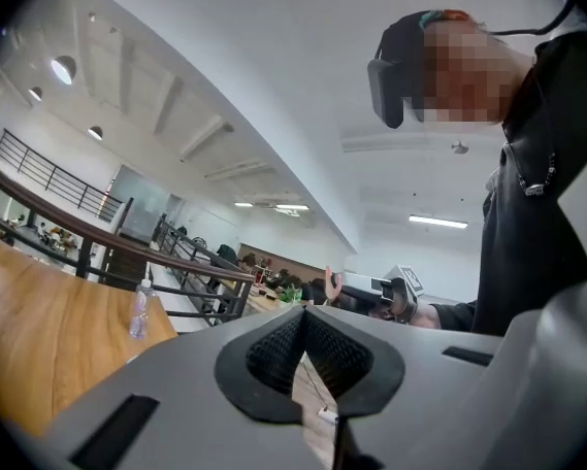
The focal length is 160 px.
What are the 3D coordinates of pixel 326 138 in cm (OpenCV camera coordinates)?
(44.4, -133.8, 191.4)

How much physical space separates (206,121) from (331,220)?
3.606 m

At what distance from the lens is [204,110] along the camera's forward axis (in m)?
2.612

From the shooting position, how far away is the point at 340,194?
2513 mm

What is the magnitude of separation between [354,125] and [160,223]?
6.125 meters

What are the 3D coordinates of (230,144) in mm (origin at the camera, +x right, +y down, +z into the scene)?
(-1598, -2238, 3448)

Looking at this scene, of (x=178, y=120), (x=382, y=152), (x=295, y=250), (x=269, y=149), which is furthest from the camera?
(x=295, y=250)

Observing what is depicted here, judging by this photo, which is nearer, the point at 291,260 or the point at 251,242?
the point at 291,260

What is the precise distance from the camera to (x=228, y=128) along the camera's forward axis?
2050 mm

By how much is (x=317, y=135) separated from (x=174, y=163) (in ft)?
18.226

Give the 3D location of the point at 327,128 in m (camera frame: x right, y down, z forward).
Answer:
(0.459, -1.494, 1.881)

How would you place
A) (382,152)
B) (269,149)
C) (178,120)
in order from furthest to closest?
(178,120) → (382,152) → (269,149)

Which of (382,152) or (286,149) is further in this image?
(382,152)

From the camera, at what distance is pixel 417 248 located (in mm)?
3201

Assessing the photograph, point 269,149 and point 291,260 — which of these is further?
point 291,260

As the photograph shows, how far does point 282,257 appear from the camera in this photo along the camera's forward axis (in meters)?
5.525

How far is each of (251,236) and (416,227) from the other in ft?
19.379

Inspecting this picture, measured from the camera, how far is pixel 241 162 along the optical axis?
13.201 feet

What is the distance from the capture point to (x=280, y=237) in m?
5.758

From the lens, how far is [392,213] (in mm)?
3400

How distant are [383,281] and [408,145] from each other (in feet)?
8.157

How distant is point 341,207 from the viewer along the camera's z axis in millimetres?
2628

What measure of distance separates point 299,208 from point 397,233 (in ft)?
8.829
